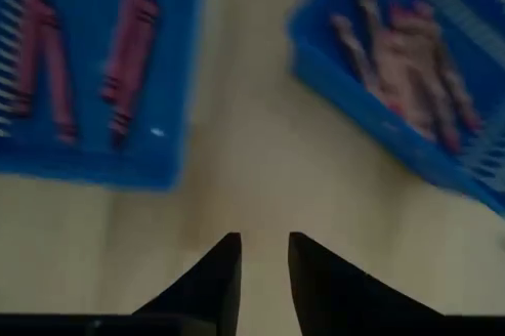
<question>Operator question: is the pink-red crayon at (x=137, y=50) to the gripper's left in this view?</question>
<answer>Yep.</answer>
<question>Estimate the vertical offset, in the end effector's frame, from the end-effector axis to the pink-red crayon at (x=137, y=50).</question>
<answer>Go 6.2 cm up.</answer>
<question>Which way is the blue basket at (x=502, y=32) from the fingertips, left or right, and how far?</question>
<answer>Best guess: 15.0 cm to the right.</answer>
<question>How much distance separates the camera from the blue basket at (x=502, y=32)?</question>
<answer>Around 20.0 cm.</answer>
